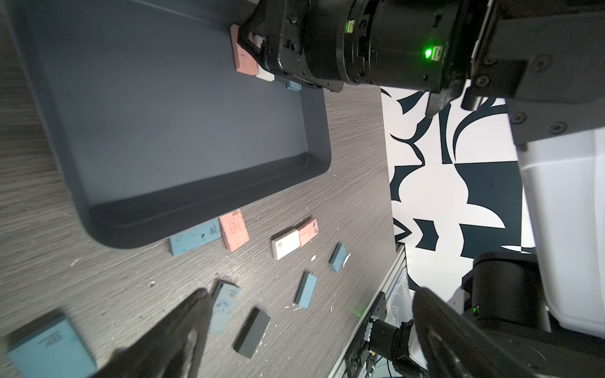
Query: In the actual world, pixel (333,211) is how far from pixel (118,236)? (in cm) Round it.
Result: Around 32 cm.
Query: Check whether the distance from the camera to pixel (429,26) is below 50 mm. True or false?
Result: False
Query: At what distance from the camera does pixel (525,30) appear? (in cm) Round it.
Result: 8 cm.
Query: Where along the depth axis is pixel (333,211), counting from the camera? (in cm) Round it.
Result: About 41 cm from the camera.
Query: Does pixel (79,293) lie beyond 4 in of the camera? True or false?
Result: True
